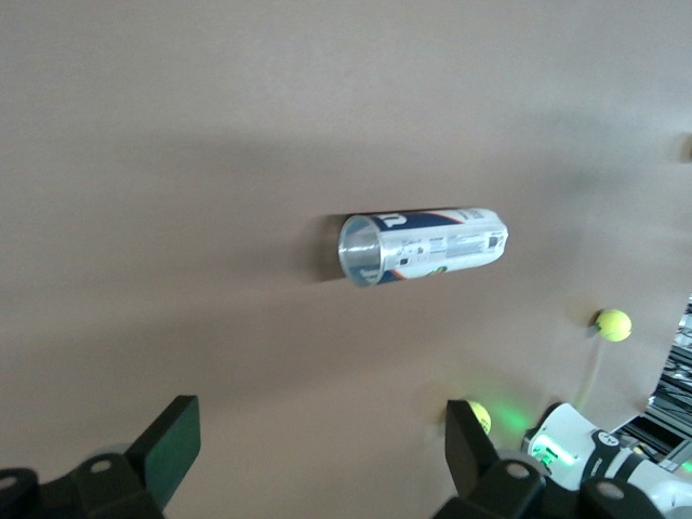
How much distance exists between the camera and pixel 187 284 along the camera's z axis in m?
0.379

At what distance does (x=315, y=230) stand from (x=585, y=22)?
0.502 metres

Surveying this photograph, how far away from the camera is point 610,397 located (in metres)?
1.165

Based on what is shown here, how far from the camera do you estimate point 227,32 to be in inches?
13.11

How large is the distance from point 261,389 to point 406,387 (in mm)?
239

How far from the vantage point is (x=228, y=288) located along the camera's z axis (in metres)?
0.403

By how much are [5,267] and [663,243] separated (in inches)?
49.81

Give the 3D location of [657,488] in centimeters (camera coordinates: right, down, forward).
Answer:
(55.6, 40.3, 75.0)

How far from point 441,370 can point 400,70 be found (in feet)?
1.426

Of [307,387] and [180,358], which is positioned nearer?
[180,358]

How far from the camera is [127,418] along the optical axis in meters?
0.385

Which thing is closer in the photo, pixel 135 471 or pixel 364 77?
pixel 135 471

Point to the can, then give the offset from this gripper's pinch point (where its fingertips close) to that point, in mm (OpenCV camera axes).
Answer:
(422,245), offset (86, -81, 272)

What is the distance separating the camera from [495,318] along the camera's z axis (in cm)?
69.4

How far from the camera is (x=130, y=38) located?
29.8 cm

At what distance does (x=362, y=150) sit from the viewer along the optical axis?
0.442 m

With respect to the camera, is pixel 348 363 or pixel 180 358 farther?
pixel 348 363

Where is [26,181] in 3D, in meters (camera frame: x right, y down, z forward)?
(-0.226, -0.058, 0.290)
